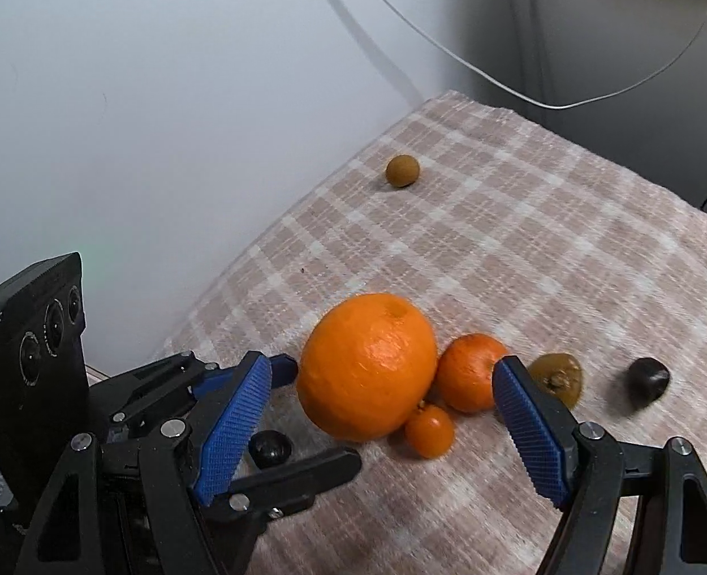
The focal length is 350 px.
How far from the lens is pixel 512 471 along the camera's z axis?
14.1 cm

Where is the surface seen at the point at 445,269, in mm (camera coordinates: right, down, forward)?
(58, -11, 214)

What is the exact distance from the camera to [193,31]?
173 mm

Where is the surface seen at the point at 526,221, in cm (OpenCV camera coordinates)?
(11.4, -4.3, 20.6)

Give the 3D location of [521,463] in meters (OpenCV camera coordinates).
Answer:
(0.080, 0.088, 0.141)

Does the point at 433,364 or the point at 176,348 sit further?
the point at 176,348

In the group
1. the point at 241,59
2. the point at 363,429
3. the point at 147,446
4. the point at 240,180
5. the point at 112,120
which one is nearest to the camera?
the point at 147,446

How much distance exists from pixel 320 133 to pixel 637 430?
0.314 m

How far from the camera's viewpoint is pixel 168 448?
0.067 meters

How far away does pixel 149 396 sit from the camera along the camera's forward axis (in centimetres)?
15.0

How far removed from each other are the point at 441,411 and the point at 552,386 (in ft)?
0.177

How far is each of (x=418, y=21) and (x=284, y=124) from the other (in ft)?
0.541

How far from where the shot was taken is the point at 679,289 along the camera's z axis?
0.457 ft

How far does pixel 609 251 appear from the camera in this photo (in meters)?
0.172

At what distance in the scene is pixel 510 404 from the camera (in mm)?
97

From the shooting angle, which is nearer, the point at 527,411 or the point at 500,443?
the point at 527,411

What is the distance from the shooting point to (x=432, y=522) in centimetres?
14.1

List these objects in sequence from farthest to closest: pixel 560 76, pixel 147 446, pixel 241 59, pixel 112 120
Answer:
pixel 560 76, pixel 241 59, pixel 112 120, pixel 147 446

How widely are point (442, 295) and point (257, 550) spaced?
0.643 ft

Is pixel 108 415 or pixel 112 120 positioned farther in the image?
pixel 112 120

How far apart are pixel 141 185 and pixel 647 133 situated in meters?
0.490

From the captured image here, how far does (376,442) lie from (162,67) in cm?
27.3

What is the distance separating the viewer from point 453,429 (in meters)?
0.156
